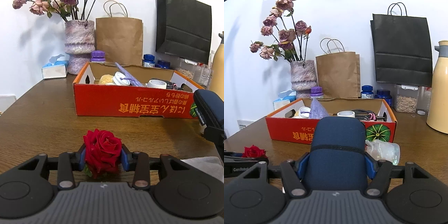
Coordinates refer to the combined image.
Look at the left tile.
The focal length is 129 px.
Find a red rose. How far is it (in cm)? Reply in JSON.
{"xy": [103, 151], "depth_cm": 12.1}
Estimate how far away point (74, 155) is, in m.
0.104
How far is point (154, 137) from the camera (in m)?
0.212
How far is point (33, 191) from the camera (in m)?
0.047
